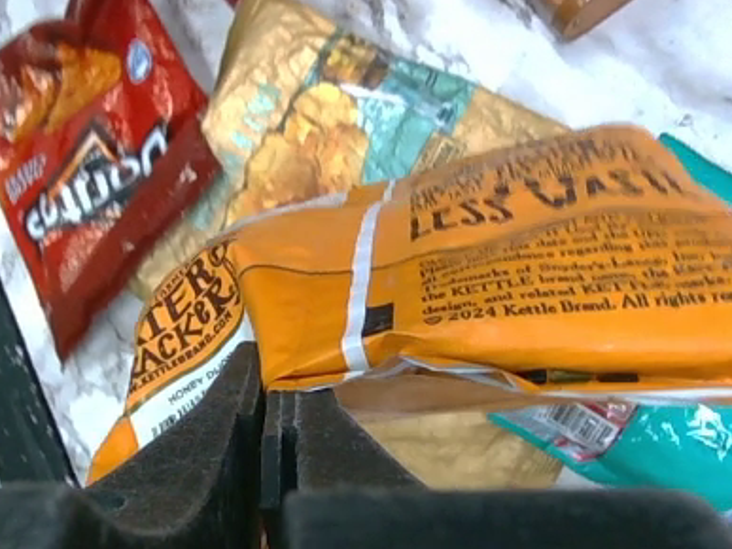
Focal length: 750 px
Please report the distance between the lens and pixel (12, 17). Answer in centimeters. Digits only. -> 51.8
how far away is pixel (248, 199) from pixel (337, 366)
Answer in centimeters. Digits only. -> 30.1
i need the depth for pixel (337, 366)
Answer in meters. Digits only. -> 0.123
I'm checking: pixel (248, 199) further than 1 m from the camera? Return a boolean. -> False
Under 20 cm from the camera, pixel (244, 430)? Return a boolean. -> True
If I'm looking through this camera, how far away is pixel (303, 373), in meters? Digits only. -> 0.121
